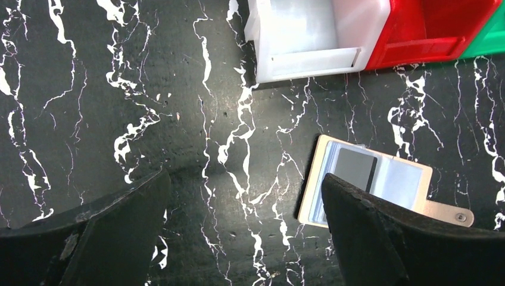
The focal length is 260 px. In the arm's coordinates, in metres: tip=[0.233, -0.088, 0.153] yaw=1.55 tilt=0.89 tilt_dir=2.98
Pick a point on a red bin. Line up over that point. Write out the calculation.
Red bin: pixel (432, 28)
Where the gripper would land: (224, 161)
Offset right in the picture ≈ 0.253 m
Offset up in the picture ≈ 0.162 m
Picture right, in the arm's axes = (cos(yaw), sin(yaw)) = (cos(1.55), sin(1.55)) = (0.021, 1.000)
Picture up, in the arm's axes = (-sin(yaw), cos(yaw)) = (-1.000, 0.021)
Move = offset right × picture right + offset up × picture up = 0.253 × (0.021, 1.000) + 0.162 × (-1.000, 0.021) = (-0.157, 0.256) m
Target = tip + move = (0.233, -0.088) + (-0.157, 0.256) = (0.076, 0.168) m
Length of the move = √((-0.157)² + 0.256²) = 0.300 m
Already lined up (within 0.02 m)? 0.300 ≥ 0.02, so no
